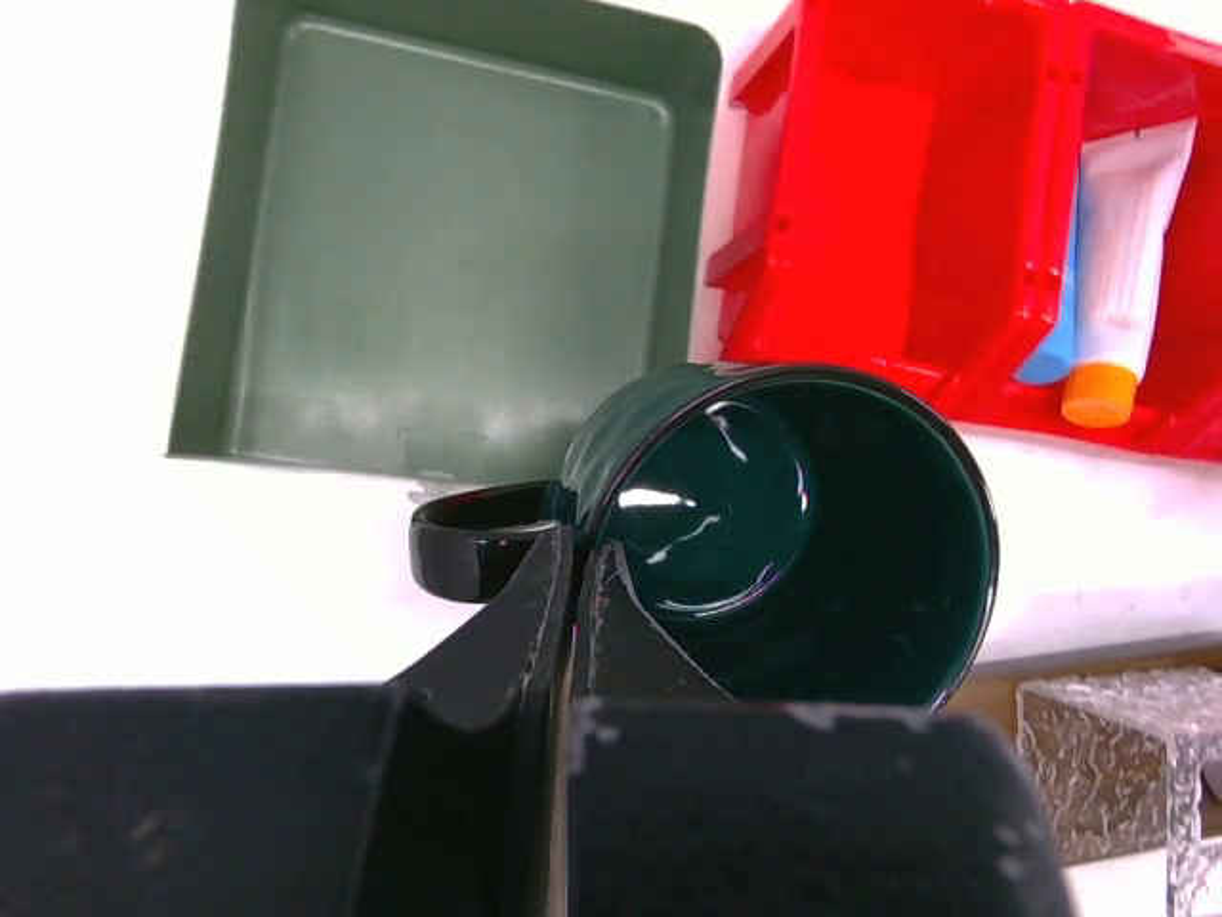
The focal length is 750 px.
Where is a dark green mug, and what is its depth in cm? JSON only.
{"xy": [804, 524], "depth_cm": 19.8}
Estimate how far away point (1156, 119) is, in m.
0.36
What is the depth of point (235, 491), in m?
0.32
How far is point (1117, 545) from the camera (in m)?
0.41
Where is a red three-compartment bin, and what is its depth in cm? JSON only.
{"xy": [919, 128], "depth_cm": 37.5}
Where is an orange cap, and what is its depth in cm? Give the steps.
Position in the image: (1100, 390)
Opposite edges: (1099, 363), (1099, 426)
Apparent size = 426 - 363 = 63 px
Actual size: about 2.9 cm
Depth = focal length * actual size / apparent size = 750 * 2.9 / 63 = 34.5 cm
